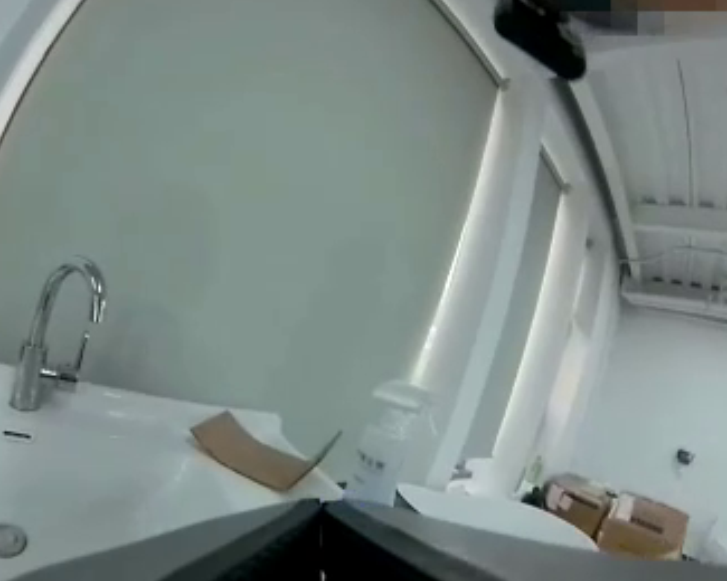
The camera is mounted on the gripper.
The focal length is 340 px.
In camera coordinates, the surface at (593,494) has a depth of 2.2 meters.
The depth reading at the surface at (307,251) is 1.0 meters.
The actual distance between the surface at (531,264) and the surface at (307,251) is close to 1.7 meters.
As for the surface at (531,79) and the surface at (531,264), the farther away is the surface at (531,264).
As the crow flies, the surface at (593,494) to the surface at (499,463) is 1.0 meters.
